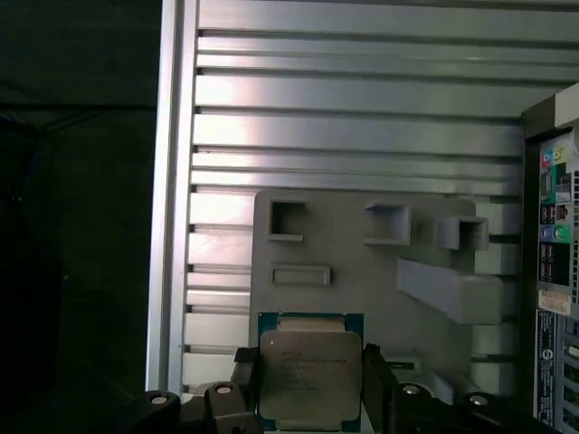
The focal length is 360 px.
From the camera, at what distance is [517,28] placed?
0.362 metres

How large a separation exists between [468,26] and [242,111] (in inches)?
9.71

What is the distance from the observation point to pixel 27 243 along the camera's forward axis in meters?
1.187

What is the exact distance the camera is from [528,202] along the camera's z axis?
13.34 inches

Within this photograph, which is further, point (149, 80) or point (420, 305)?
point (149, 80)

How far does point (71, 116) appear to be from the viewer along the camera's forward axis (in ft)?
3.973

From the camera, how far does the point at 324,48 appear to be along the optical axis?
363 millimetres

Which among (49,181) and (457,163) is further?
(49,181)

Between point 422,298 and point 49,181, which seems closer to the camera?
point 422,298

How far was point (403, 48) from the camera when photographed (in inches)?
14.26

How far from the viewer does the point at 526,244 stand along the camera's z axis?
0.339 meters

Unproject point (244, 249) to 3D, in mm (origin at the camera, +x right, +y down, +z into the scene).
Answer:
(-43, 28, 357)

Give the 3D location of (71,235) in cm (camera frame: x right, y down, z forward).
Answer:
(-73.3, 5.0, 120.5)

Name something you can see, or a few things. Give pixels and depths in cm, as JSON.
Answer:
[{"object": "cpu", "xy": [309, 366], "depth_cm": 14.9}, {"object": "slatted table", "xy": [344, 136], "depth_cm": 36.0}, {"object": "grey tray", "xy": [362, 262], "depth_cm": 34.9}]

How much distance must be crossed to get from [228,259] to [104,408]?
1.153 metres

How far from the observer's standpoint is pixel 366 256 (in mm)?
349

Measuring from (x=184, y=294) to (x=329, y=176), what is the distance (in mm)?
186

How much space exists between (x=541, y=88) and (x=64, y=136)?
1.337m
